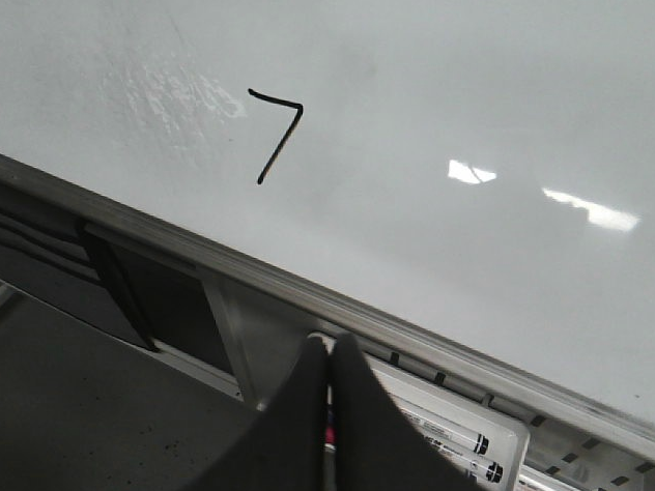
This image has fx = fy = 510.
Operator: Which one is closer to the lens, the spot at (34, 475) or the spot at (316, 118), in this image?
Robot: spot at (316, 118)
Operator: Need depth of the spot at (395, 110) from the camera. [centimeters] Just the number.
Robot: 28
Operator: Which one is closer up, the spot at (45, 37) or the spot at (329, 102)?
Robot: spot at (329, 102)
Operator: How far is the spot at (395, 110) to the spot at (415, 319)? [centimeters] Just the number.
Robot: 12
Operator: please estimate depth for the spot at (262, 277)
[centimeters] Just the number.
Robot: 33
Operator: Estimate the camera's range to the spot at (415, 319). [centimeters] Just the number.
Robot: 30
